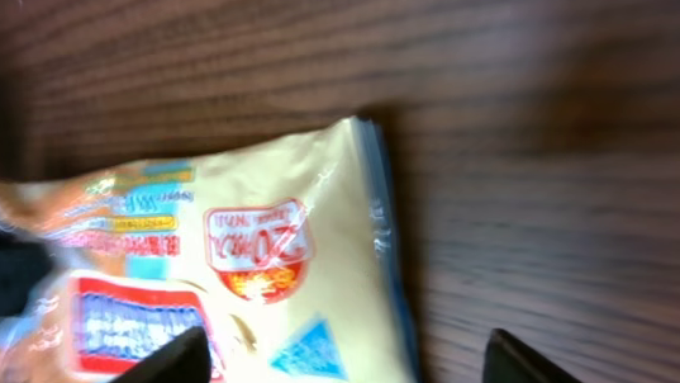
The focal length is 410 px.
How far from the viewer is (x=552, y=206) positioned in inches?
4.90

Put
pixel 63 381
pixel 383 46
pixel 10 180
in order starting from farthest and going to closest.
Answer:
1. pixel 10 180
2. pixel 63 381
3. pixel 383 46

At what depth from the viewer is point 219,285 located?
16.2 cm

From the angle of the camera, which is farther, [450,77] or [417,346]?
[417,346]

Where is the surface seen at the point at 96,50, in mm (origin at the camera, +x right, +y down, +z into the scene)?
(-108, -63, 183)

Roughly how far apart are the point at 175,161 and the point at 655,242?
167mm

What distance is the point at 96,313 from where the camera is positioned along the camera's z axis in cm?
19.1

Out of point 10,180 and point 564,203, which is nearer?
point 564,203

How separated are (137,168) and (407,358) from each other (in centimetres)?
13.5

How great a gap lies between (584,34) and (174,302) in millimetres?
173

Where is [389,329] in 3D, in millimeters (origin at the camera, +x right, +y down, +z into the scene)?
(18, 51, 152)

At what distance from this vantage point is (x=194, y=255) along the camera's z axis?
0.531 ft

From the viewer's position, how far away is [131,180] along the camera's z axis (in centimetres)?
16.9

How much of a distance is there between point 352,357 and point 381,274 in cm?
3.6

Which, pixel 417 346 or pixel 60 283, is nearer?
pixel 417 346

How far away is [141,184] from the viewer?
0.543ft

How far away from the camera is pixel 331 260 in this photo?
0.146 meters

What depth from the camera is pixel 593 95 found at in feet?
0.358

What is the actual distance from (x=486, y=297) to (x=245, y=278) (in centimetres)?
9.0

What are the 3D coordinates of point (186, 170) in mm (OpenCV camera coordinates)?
(-59, -8, 159)

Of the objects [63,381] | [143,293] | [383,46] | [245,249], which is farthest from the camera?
[63,381]

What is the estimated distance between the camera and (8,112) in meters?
0.232

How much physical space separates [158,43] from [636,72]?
16.4 cm
